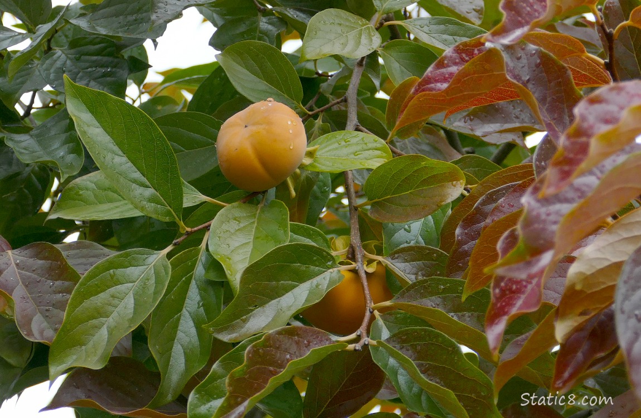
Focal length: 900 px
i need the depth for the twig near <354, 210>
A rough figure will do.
About 714 mm.

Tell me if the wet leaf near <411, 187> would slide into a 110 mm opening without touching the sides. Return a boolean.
True

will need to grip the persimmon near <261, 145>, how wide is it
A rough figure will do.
About 71 mm.

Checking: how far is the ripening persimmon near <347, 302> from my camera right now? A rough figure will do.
About 684 mm.

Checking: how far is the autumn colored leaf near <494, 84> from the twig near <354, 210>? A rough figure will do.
About 167 mm.

